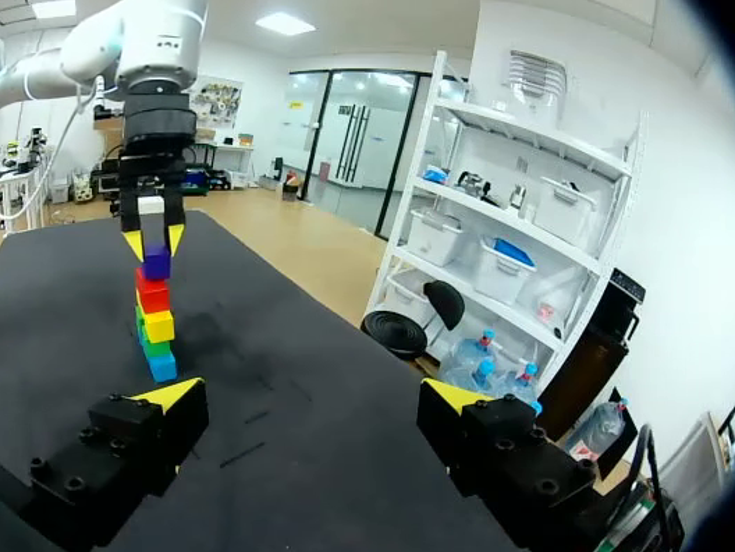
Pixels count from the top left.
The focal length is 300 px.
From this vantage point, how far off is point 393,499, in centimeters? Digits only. 24.7
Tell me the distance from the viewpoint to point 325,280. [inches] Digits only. 90.6
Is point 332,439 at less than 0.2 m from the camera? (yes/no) no
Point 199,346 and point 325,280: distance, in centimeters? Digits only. 194.5
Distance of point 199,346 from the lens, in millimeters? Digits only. 359
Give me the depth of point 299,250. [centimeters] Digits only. 270.7
